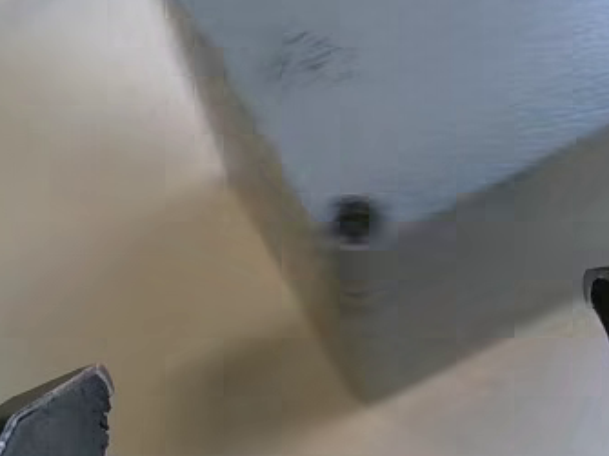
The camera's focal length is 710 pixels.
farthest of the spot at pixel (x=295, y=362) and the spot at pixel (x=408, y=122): The spot at pixel (x=295, y=362).
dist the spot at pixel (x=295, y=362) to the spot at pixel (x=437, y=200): 6.2 centimeters.
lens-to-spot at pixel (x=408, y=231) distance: 9.3 centimeters.
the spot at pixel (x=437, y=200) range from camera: 9.3 centimeters.
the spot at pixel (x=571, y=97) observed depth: 10.0 centimeters.
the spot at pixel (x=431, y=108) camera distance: 10.2 centimeters.
